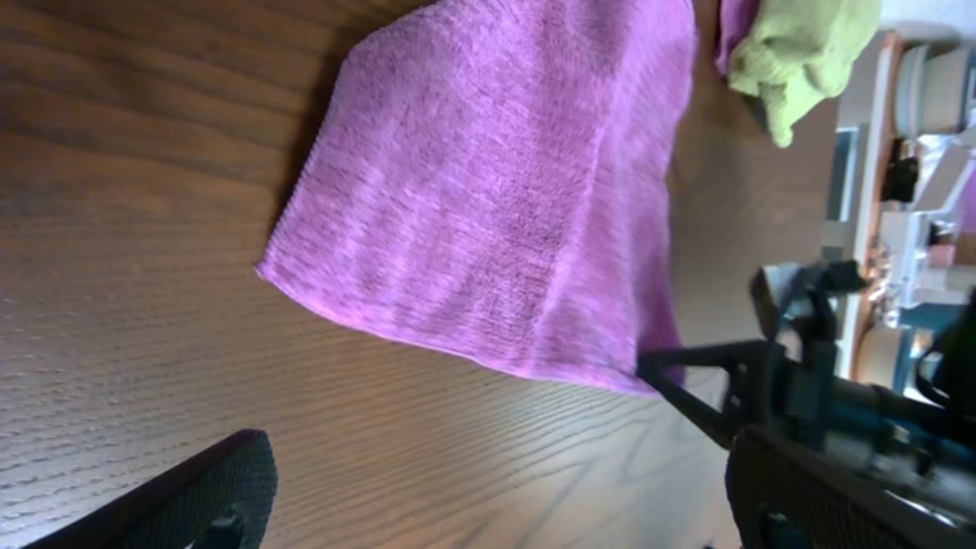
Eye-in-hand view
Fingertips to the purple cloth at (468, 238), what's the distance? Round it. Roughly 16 centimeters
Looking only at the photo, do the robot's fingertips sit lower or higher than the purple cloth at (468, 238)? Lower
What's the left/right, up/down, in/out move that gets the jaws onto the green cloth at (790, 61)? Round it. Right: 25 centimeters; up: 5 centimeters; forward: 37 centimeters
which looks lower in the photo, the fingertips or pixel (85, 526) Pixel (85, 526)
